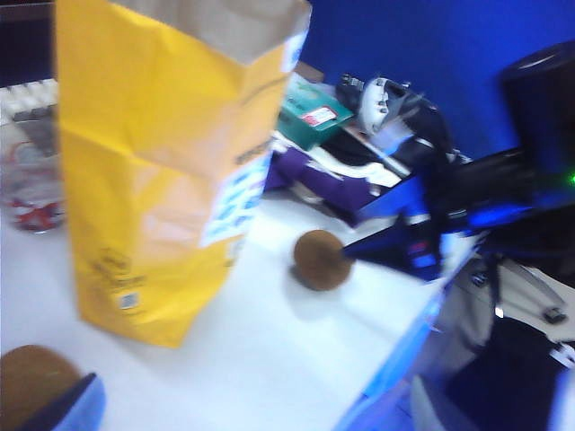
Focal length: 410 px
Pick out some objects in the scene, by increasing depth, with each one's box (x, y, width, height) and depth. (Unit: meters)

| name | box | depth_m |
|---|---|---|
| yellow paper bag | [56, 0, 254, 347] | 0.211 |
| clear plastic container | [0, 120, 65, 113] | 0.390 |
| purple cloth | [265, 147, 111, 66] | 0.527 |
| green box | [277, 73, 76, 78] | 0.541 |

